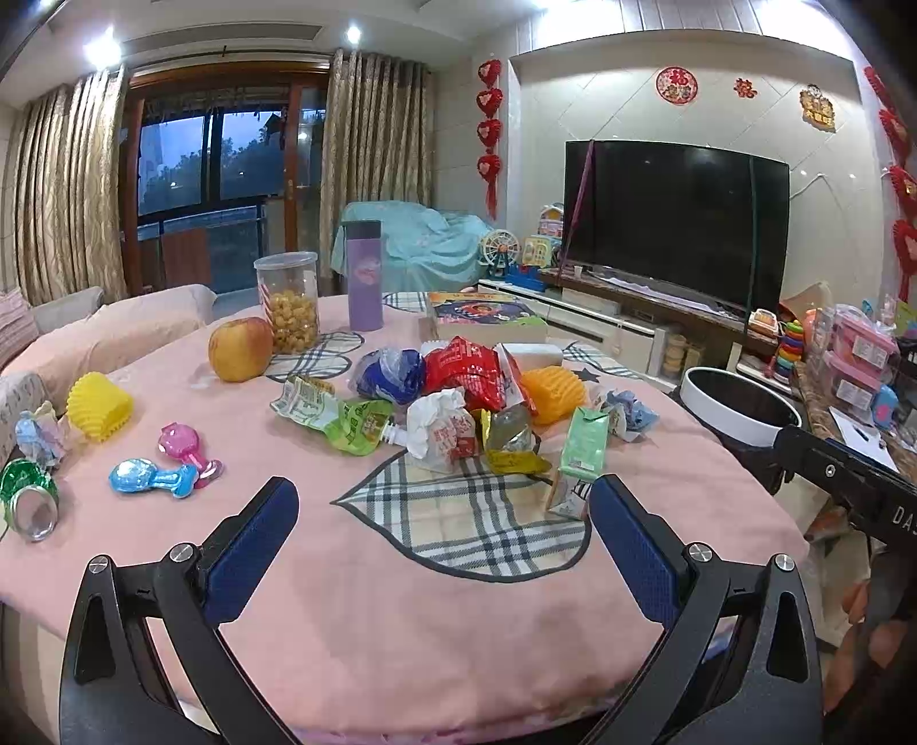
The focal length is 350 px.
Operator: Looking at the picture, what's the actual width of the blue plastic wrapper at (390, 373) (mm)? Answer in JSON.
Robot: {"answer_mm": 47}
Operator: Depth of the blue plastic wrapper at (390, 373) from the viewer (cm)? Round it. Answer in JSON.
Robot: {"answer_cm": 31}
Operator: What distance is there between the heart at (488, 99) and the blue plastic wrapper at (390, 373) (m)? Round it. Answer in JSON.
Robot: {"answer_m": 2.50}
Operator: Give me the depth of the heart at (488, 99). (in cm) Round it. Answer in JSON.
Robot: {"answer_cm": 188}
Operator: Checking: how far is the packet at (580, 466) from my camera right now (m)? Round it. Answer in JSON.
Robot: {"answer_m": 0.23}
